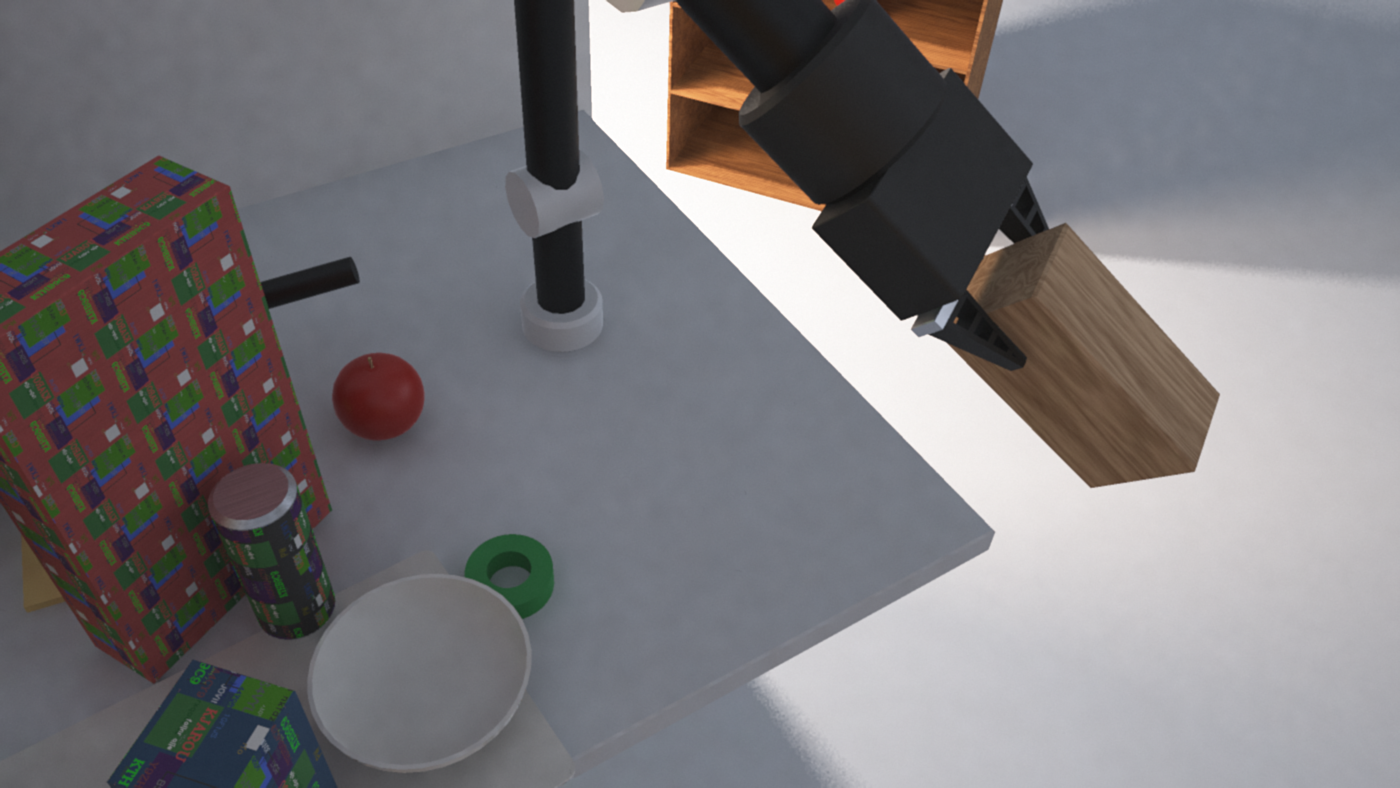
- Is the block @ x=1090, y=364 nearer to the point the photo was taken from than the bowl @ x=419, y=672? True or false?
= true
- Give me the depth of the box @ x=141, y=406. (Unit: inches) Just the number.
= 25.2
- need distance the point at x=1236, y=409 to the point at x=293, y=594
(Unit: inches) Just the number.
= 66.1
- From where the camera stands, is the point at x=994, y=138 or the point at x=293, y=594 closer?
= point at x=994, y=138
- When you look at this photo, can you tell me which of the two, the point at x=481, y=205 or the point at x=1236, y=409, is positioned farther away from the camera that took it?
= point at x=1236, y=409
